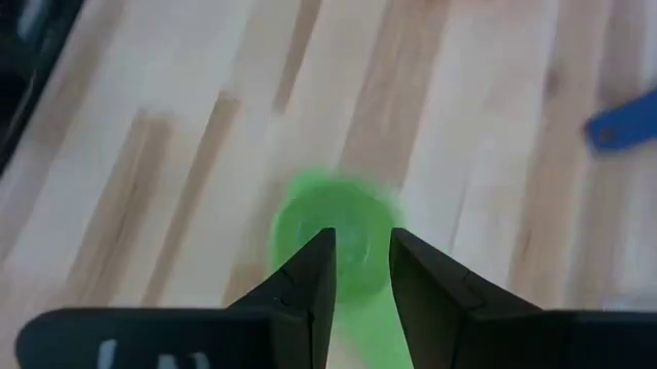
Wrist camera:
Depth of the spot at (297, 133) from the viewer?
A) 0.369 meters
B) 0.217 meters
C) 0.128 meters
B
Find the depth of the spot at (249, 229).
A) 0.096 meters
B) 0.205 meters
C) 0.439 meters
B
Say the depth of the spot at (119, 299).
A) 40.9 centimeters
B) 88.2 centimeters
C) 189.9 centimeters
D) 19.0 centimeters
D
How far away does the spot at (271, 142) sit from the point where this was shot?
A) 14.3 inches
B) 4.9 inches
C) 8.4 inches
C
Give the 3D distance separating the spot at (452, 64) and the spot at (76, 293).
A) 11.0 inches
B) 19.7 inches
A
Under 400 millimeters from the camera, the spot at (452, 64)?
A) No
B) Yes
B
